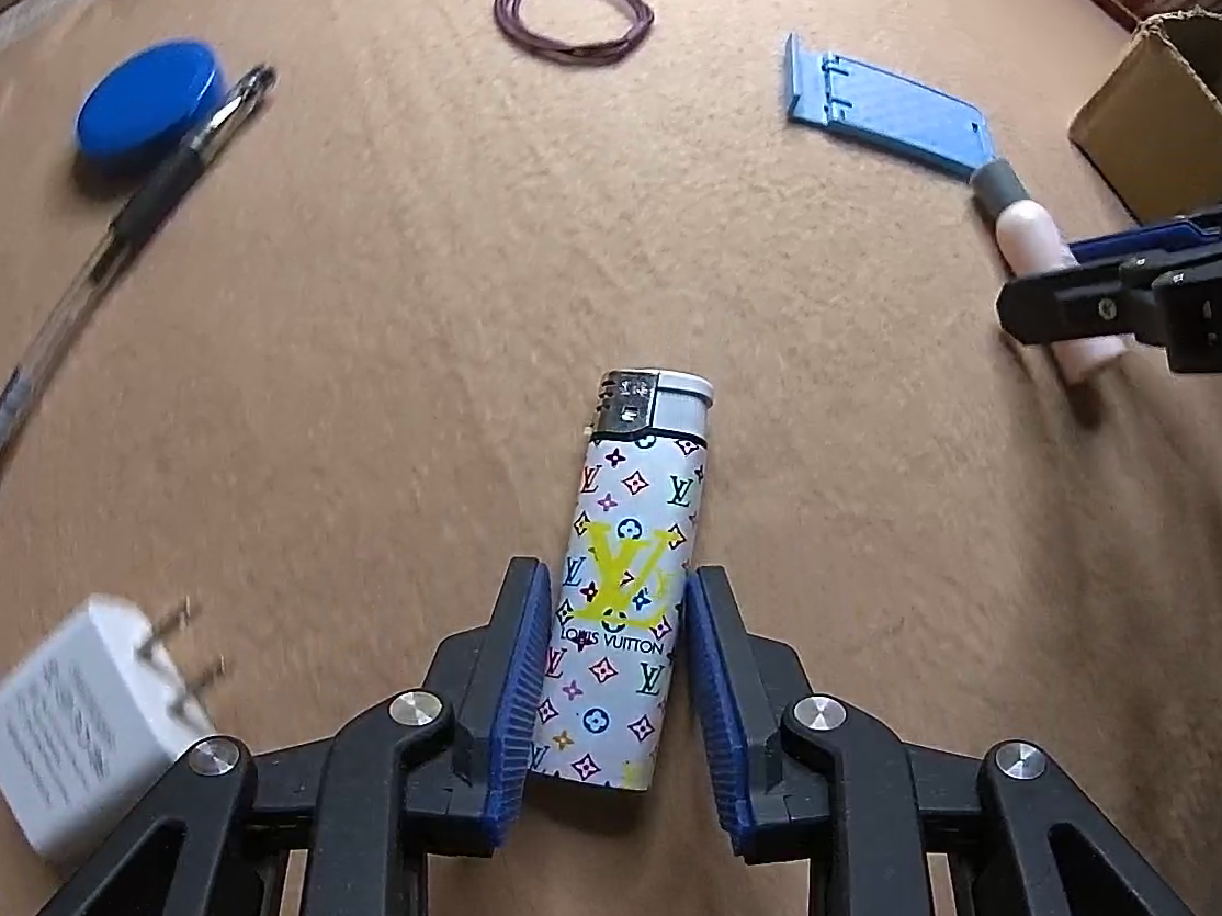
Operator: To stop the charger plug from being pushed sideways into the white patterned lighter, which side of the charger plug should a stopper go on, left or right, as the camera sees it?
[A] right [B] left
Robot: [A]
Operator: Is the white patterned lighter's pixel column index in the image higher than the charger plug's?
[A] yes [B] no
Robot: [A]
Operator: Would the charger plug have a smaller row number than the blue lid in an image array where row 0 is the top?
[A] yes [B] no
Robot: [B]
